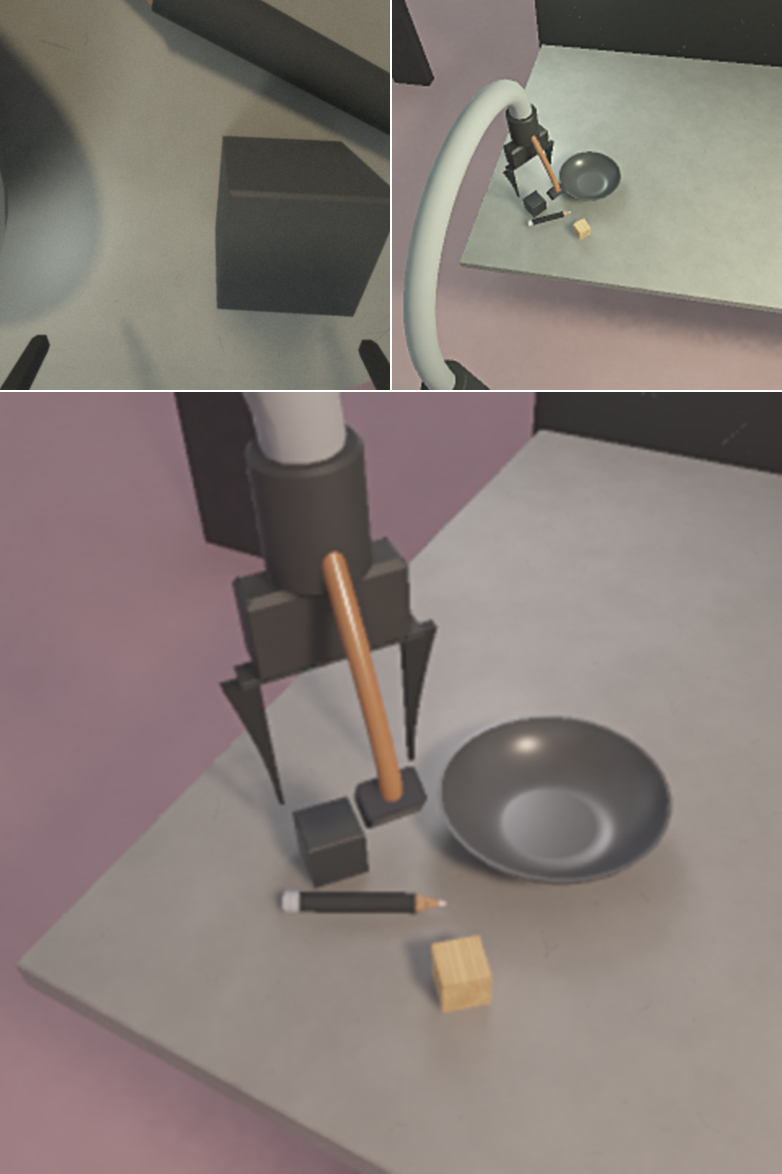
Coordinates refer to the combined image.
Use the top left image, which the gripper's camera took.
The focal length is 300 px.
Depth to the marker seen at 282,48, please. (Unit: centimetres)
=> 8.3 cm
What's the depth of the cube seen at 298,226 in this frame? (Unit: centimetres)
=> 7.9 cm
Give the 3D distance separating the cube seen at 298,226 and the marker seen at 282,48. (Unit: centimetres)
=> 4.9 cm
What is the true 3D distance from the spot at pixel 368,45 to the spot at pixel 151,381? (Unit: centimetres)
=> 21.2 cm
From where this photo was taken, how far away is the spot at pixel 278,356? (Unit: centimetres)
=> 17.8 cm
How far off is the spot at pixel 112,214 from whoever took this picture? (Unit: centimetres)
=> 13.2 cm
